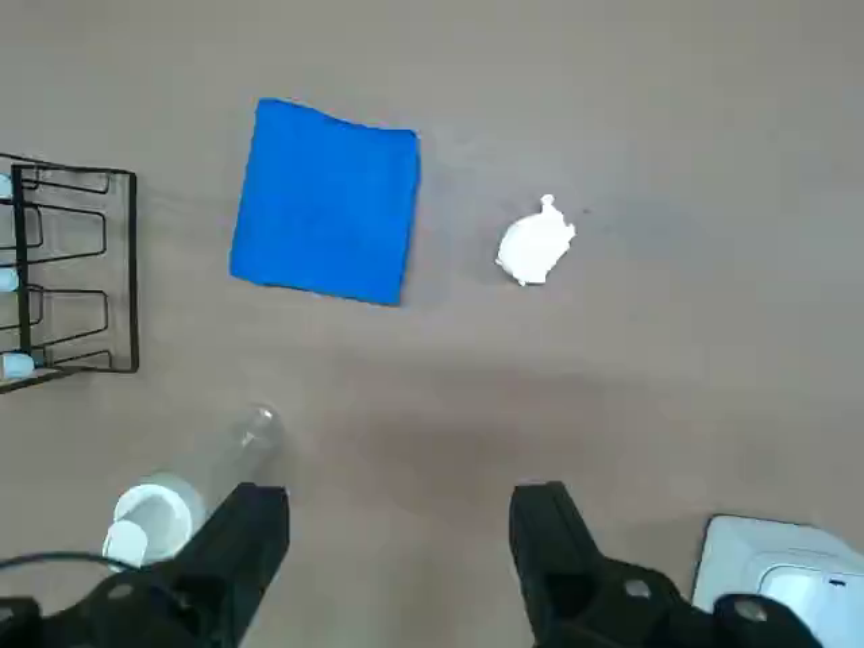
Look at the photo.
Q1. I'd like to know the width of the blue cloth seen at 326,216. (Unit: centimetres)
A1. Looks like 17.6 cm.

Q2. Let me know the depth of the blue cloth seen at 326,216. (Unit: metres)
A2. That's 0.544 m.

